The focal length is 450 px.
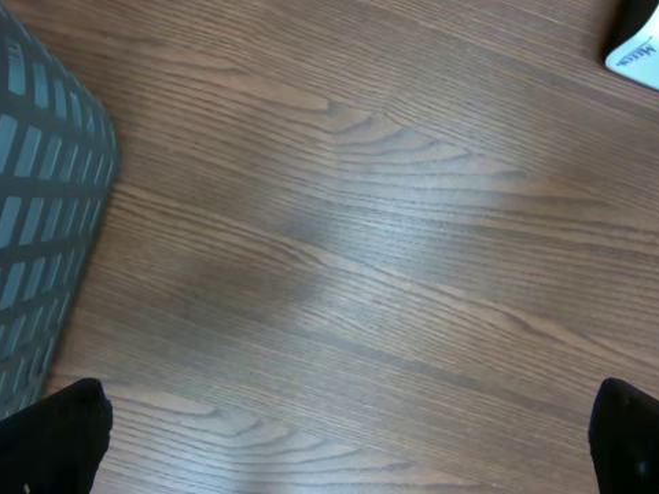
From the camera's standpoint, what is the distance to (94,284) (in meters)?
0.378

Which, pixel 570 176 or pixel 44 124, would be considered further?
pixel 570 176

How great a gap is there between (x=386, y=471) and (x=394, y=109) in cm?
32.6

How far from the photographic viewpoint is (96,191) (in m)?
0.323

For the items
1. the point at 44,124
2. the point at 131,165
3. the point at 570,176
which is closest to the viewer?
the point at 44,124

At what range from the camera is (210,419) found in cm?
39.2

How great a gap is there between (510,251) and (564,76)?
164mm

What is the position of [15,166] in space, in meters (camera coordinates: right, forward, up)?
(-0.146, 0.205, 0.037)

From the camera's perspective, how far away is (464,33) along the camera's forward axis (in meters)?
0.388

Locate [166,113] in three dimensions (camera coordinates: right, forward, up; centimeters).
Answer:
(-13.7, 37.4, 11.2)

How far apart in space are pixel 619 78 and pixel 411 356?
0.313 m

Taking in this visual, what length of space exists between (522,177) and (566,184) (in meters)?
0.042

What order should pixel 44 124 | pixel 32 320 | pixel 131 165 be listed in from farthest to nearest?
pixel 131 165
pixel 32 320
pixel 44 124

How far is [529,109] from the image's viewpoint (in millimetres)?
395

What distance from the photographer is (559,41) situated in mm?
394

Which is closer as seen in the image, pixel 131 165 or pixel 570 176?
pixel 131 165

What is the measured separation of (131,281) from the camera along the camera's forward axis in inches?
14.96

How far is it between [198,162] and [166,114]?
48 mm

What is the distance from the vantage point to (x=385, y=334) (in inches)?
15.67

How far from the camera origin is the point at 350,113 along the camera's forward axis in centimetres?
38.5

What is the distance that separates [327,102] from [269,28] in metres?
0.078

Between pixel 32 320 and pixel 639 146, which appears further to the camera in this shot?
pixel 639 146

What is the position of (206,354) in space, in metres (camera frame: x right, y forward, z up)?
(-0.107, 0.388, -0.094)
